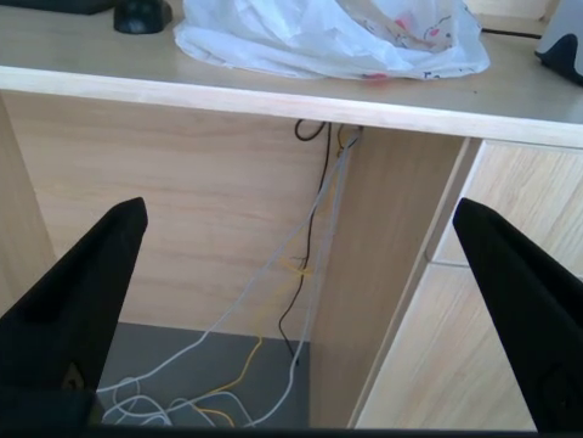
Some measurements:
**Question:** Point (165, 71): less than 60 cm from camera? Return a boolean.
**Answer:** True

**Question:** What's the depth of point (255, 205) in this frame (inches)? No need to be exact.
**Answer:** 36 in.

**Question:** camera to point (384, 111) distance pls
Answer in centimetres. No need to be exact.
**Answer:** 30 cm.

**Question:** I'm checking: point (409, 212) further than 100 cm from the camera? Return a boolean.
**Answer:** False

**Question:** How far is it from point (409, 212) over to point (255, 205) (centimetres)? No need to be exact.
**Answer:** 52 cm.

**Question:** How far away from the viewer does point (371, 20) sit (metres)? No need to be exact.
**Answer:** 0.48 m.

